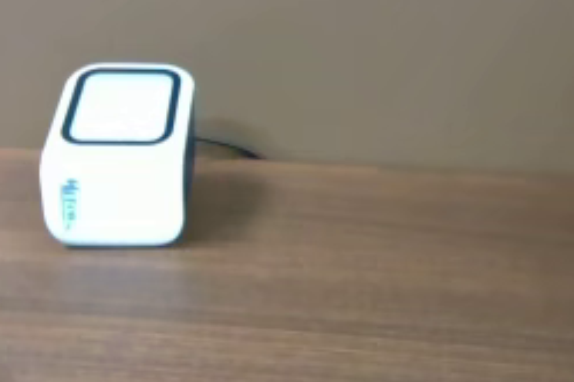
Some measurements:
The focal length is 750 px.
Find the depth of the white scanner. Measure in inches. Roughly is fine. -> Approximately 19 inches
How wide is the white scanner, so I know how far to open the claw (inches)? Roughly is fine. -> Approximately 4 inches
